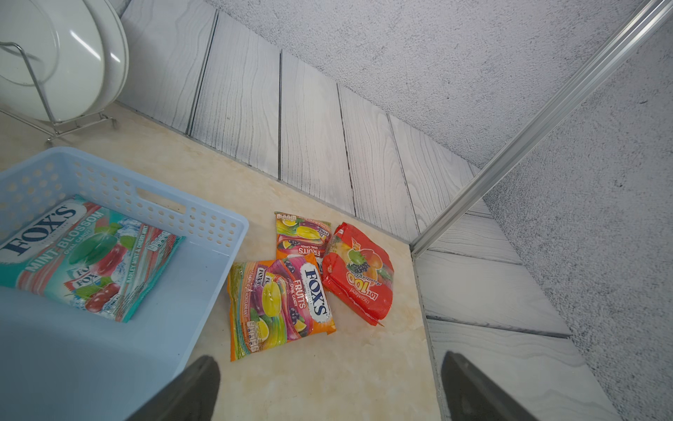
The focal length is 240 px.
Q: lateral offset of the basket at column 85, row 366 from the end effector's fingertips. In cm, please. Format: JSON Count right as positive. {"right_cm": -25.7}
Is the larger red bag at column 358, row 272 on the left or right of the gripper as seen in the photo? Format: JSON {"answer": "right"}
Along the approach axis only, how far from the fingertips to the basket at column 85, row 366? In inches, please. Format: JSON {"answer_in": 3.6}
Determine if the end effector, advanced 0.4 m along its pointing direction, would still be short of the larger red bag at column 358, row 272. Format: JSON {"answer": false}
